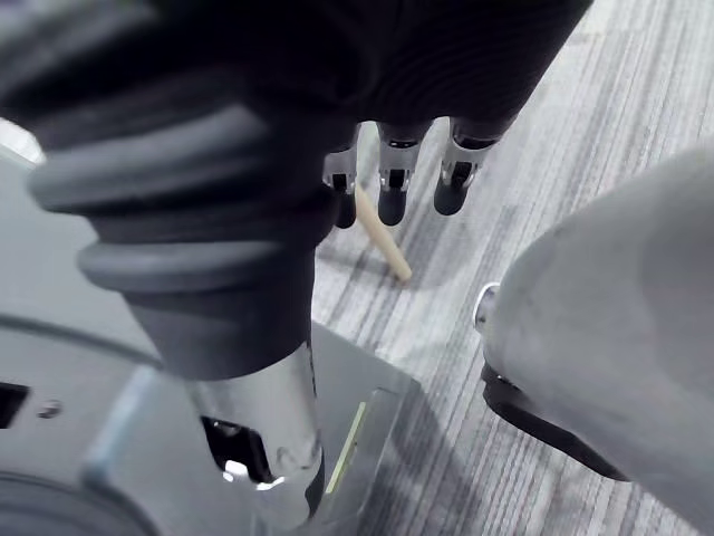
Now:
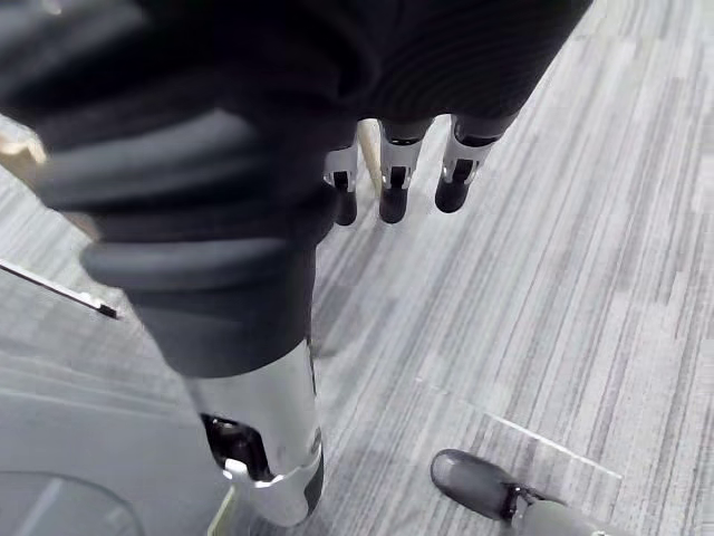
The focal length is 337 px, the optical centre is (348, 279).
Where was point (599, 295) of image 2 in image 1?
out of view
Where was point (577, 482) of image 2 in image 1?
out of view
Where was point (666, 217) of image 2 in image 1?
out of view
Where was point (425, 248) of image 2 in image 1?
[548, 135]
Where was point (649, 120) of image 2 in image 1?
out of view
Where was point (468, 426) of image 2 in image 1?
hidden
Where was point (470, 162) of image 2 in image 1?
on the gripper
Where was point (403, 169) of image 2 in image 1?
on the gripper
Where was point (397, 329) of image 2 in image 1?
[526, 238]
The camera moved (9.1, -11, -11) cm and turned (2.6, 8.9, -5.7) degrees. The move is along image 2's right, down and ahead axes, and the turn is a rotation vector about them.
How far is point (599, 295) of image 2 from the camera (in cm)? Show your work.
Match in image 1: out of view, so can't triangulate
Depth ≈ 58.5 cm
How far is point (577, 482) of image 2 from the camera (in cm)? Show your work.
Match in image 1: out of view, so can't triangulate
Depth ≈ 48.0 cm
